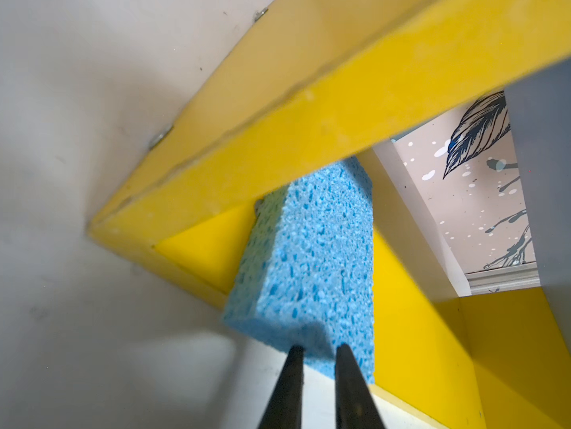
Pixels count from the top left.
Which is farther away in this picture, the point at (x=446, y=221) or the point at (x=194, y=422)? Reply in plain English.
The point at (x=446, y=221) is deeper.

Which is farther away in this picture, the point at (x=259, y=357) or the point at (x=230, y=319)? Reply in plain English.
The point at (x=259, y=357) is deeper.

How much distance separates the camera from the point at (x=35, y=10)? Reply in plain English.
The point at (x=35, y=10) sits about 81 mm away.

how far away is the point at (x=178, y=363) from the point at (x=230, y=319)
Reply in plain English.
roughly 20 mm

